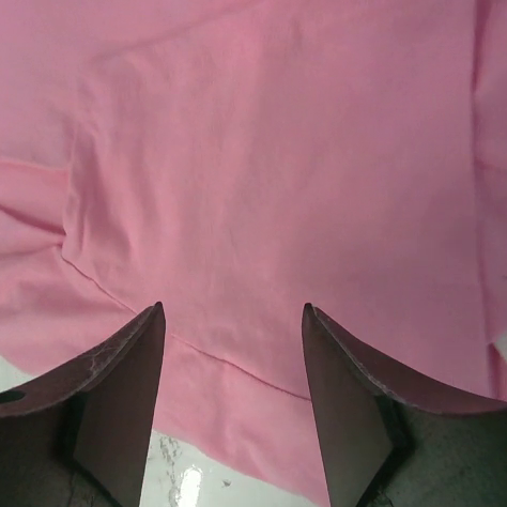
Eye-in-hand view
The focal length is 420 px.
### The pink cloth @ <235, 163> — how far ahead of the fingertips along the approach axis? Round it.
0.09 m

